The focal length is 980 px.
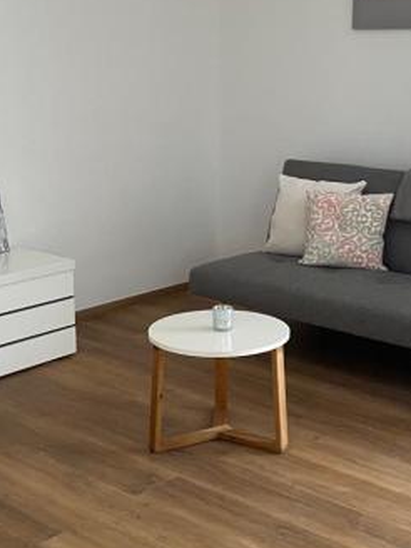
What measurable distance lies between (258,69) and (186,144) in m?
0.59

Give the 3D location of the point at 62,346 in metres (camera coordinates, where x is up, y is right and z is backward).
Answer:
(-0.34, -0.66, -4.56)

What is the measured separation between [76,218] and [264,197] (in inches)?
44.8

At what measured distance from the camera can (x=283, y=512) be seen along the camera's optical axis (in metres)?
3.10

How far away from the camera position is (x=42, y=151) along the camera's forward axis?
487 cm

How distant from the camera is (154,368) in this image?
11.5 feet

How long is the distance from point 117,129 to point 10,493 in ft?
8.02

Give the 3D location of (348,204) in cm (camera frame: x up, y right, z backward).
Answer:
(33, 67, -458)

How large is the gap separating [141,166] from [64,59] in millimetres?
760

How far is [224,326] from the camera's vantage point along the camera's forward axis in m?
3.54

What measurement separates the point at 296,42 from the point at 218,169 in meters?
0.93

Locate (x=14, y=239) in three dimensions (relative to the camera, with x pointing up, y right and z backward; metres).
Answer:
(0.17, -0.93, -4.82)

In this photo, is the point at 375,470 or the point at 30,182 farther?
the point at 30,182

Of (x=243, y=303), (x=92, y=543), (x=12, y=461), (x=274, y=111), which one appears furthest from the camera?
(x=274, y=111)

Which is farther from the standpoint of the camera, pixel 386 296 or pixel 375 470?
pixel 386 296

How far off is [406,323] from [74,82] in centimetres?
216

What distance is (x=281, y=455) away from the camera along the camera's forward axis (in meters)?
3.52

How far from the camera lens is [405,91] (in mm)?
4813

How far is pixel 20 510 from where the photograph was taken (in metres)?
3.16

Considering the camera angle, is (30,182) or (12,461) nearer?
(12,461)

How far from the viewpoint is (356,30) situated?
195 inches

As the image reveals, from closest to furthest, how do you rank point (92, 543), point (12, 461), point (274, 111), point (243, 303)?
point (92, 543)
point (12, 461)
point (243, 303)
point (274, 111)

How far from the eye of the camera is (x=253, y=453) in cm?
354
